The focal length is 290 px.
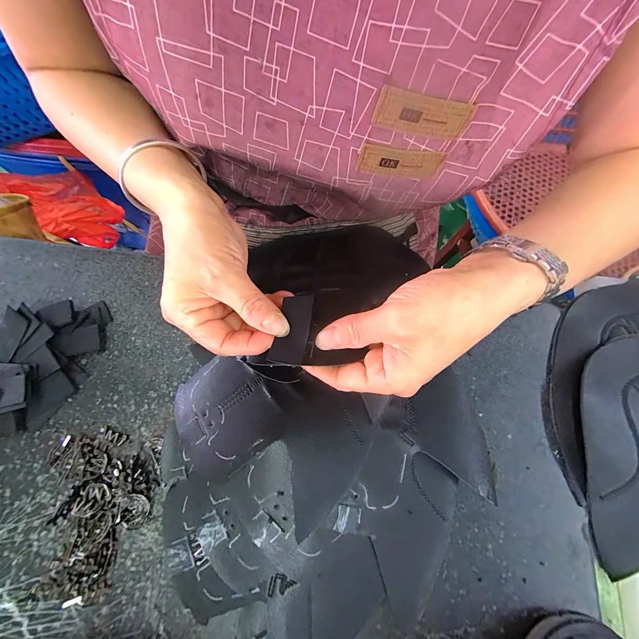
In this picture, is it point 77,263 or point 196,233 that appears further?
point 77,263

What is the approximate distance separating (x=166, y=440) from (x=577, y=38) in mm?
337

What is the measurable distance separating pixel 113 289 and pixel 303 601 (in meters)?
0.276

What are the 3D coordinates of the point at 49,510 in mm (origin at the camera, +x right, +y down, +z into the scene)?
(-191, 135, 203)

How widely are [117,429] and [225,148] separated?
22.0 cm

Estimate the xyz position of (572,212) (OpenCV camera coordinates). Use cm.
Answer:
(16.6, -7.1, 18.9)

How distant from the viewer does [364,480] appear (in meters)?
0.194

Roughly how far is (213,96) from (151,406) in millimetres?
217

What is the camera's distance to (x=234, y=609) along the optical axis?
186 mm

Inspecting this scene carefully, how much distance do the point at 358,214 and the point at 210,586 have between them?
29.1 cm

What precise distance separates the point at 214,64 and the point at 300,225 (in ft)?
0.475

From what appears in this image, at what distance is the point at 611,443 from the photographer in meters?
0.208

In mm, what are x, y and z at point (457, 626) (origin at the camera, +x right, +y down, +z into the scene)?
(90, 201, 188)

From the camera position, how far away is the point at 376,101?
6.30 inches

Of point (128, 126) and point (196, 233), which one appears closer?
point (196, 233)

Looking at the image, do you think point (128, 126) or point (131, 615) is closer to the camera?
point (131, 615)

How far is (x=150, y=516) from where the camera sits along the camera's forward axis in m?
0.202

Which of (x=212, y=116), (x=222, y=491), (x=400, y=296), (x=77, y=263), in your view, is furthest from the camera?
(x=77, y=263)

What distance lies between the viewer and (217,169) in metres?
0.252

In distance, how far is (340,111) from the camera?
167 millimetres

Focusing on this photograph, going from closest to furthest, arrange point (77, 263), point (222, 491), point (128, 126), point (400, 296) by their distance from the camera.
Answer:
1. point (400, 296)
2. point (222, 491)
3. point (128, 126)
4. point (77, 263)

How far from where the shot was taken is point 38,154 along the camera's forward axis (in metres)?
0.665

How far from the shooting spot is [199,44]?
149mm
